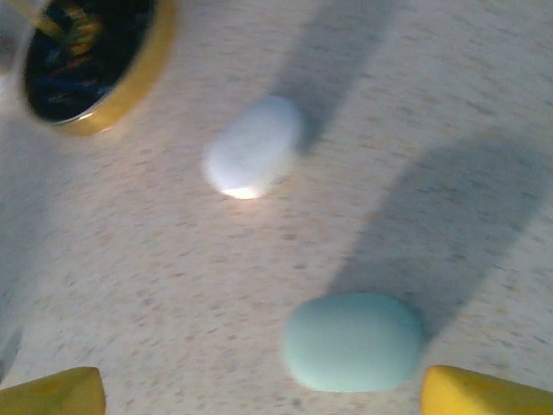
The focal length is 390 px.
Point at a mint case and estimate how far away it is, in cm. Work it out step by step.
Position in the image: (353, 341)
Edge pixels: (353, 293), (353, 392)
Size in pixels = 392 - 293 = 99 px
True size ≈ 4.1 cm
Depth = focal length × true size / size in pixels = 390 × 4.1 / 99 = 16.2 cm
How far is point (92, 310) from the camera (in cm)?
26.7
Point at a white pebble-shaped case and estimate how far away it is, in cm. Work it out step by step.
Position in the image: (253, 146)
Edge pixels: (216, 189), (299, 110)
Size in pixels = √((299 - 216)² + (189 - 110)²) = 115 px
True size ≈ 6.0 cm
Depth = focal length × true size / size in pixels = 390 × 6.0 / 115 = 20.3 cm
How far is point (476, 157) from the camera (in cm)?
17.7
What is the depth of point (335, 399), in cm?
18.3
